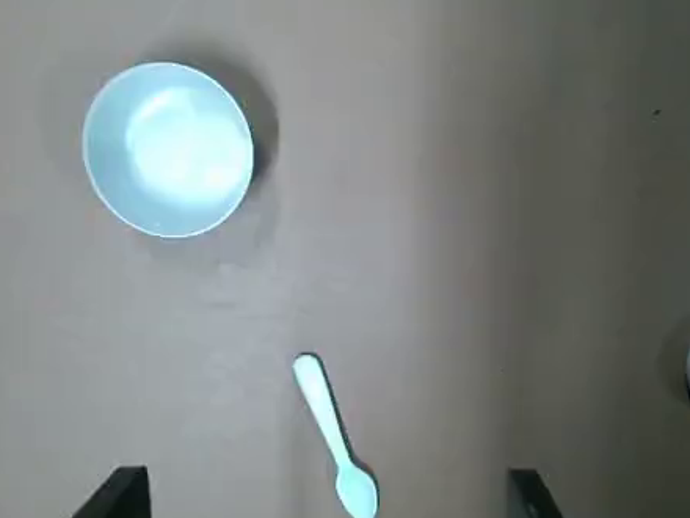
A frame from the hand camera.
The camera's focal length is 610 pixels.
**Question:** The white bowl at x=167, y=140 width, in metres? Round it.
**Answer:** About 0.12 metres, judging by the image.

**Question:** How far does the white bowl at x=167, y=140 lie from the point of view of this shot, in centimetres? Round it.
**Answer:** The white bowl at x=167, y=140 sits about 46 centimetres away.

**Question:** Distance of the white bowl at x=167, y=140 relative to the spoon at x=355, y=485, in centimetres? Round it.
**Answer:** Best guess: 32 centimetres.

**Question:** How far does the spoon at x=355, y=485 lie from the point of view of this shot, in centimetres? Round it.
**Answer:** Looks like 52 centimetres.

